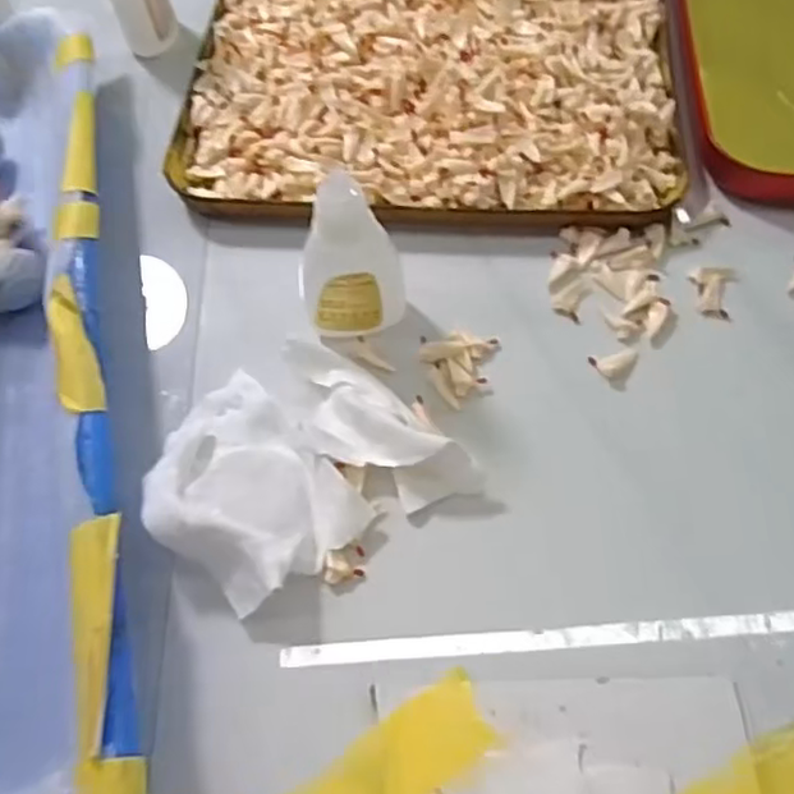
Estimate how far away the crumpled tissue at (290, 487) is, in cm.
24.0
